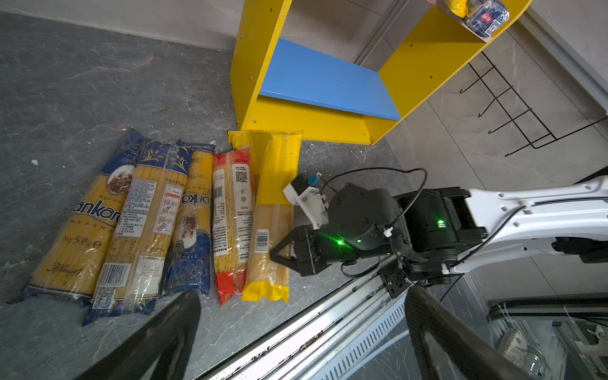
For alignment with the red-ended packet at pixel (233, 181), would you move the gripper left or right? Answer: left
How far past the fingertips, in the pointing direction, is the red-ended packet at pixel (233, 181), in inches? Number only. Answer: 12.9
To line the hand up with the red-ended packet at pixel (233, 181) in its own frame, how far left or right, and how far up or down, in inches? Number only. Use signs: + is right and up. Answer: (-5.5, -4.3)
